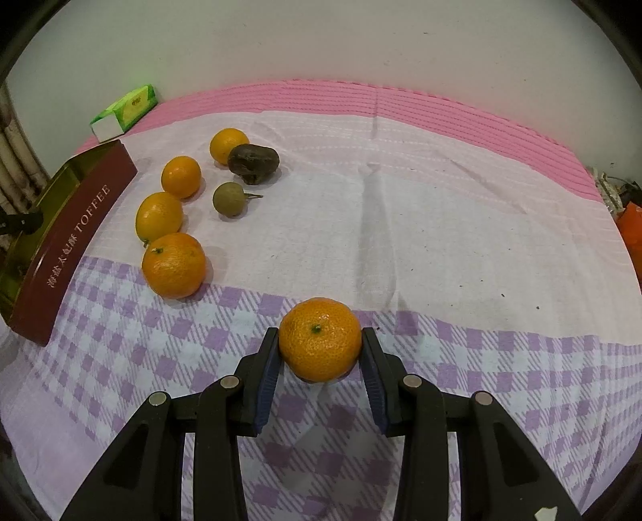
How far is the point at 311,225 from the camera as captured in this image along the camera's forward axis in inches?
6.51

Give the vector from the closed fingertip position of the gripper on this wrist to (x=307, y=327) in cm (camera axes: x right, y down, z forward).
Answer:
(-0.6, -1.3, -2.7)

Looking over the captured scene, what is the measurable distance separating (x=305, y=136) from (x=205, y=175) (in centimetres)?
10.7

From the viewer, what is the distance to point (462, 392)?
10.6 centimetres

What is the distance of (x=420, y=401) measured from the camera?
66 mm

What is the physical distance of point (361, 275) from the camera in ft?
0.47

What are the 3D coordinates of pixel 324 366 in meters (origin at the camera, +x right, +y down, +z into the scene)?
(0.002, 0.040, 0.097)

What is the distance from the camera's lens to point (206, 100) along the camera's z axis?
0.32 m

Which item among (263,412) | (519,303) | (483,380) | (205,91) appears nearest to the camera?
(263,412)

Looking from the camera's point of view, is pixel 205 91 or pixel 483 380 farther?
pixel 205 91

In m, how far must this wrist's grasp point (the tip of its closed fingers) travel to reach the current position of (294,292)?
0.03

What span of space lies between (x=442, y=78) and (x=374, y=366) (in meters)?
0.45

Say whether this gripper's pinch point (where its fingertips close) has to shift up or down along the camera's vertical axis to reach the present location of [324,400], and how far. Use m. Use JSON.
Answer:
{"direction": "down", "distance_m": 0.027}

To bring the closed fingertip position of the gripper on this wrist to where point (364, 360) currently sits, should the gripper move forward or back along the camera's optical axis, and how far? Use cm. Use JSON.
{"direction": "back", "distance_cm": 2.9}

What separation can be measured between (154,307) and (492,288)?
0.23 meters

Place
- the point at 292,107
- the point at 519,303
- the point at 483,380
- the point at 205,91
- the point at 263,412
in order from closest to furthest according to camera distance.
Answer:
1. the point at 263,412
2. the point at 483,380
3. the point at 519,303
4. the point at 292,107
5. the point at 205,91

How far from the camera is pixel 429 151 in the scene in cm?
21.5

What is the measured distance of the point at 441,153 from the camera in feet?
0.71

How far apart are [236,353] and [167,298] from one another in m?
0.06

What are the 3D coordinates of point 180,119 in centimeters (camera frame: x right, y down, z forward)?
(-21.7, -23.7, 28.8)

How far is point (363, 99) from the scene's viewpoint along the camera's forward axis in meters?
0.28

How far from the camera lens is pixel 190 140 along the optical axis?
9.52 inches

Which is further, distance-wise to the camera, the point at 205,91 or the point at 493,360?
the point at 205,91

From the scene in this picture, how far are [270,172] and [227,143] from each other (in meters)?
0.05

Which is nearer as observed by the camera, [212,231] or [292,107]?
[212,231]

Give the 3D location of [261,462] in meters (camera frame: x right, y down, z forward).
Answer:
(-0.028, 0.094, 0.092)

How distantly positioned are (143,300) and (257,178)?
12.7 cm
